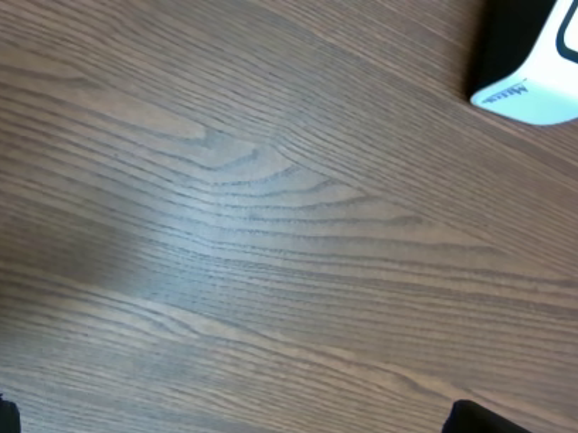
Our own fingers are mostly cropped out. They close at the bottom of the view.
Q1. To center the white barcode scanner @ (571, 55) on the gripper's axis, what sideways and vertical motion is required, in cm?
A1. right by 23.0; up by 5.9

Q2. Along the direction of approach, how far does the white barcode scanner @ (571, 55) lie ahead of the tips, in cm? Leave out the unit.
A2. 26.0

